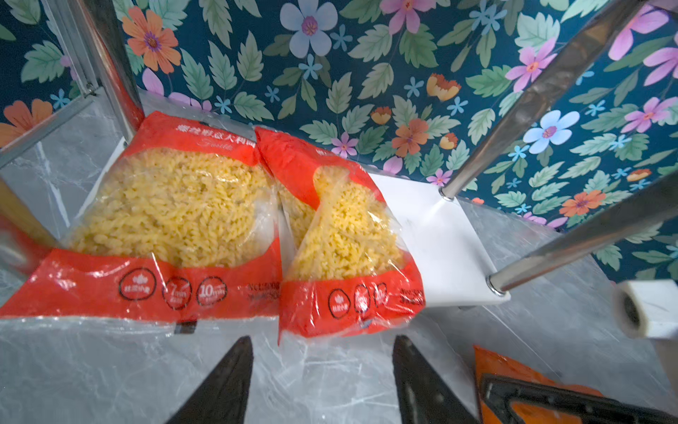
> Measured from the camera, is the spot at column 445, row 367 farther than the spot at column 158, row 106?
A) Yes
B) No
B
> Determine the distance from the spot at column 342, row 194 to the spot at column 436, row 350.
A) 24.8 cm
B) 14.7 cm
A
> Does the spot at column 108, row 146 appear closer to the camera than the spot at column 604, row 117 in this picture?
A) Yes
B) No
A
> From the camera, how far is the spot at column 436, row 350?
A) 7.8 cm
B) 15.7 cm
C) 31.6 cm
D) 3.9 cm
C
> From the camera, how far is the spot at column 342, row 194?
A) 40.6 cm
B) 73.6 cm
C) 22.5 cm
C
